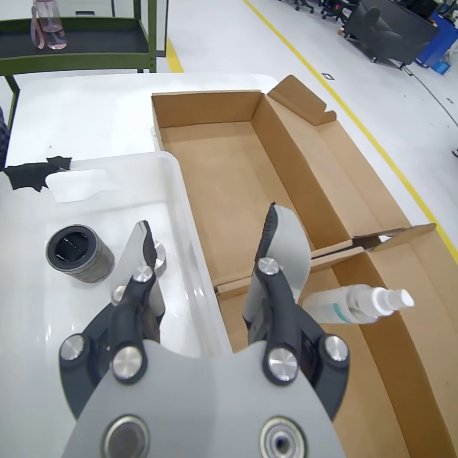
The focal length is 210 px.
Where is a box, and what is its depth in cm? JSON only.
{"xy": [423, 390], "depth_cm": 21.3}
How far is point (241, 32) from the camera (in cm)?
211.7
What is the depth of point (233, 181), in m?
0.367
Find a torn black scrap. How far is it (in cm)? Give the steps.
Location: (25, 175)
Endpoints: (10, 182), (69, 169)
Size in pixels = √((69 - 10)² + (182 - 169)²) = 60 px
Actual size ≈ 6.4 cm
Depth = focal length × actual size / size in pixels = 210 × 6.4 / 60 = 22.4 cm
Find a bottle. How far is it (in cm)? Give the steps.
Location: (361, 304)
Endpoints: (358, 284), (358, 323)
Size in pixels = 323 - 284 = 39 px
Actual size ≈ 4.0 cm
Depth = focal length × actual size / size in pixels = 210 × 4.0 / 39 = 21.5 cm
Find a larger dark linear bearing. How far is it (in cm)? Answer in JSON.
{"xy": [76, 252], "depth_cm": 25.2}
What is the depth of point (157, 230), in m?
0.308
